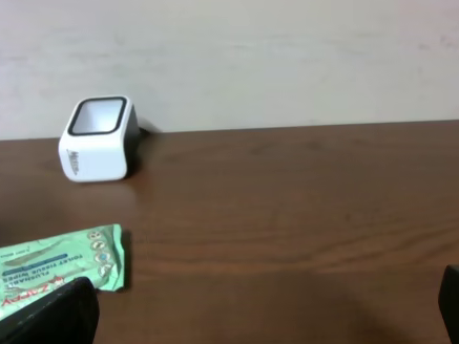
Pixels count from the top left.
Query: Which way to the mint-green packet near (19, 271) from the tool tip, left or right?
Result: The side of the gripper that the mint-green packet near (19, 271) is on is the left.
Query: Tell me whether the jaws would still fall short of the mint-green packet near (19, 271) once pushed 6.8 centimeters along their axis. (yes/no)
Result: yes
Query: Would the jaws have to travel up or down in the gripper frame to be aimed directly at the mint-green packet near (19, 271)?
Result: In gripper coordinates, the vertical direction toward the mint-green packet near (19, 271) is down.
